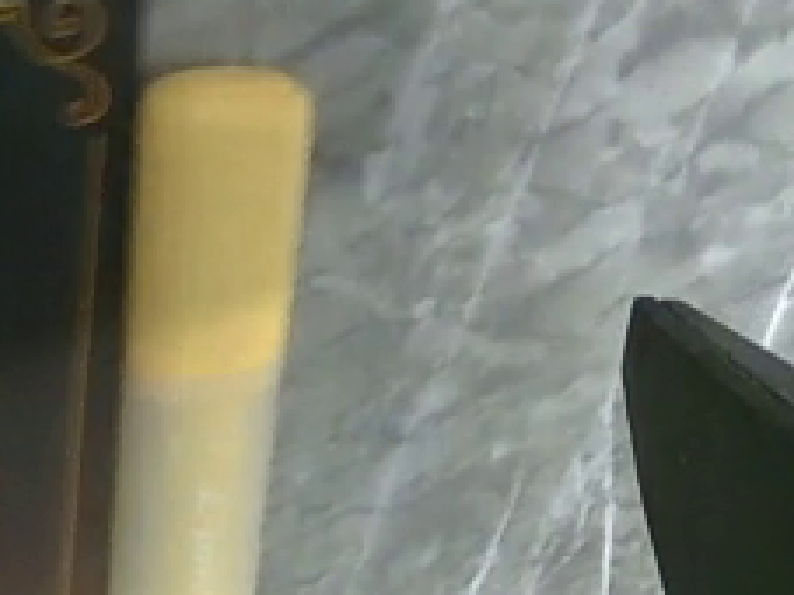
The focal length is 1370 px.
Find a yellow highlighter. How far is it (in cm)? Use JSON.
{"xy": [194, 432], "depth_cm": 19.4}
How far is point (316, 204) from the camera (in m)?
0.212
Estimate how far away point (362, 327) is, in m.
0.224
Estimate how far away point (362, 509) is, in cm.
23.6
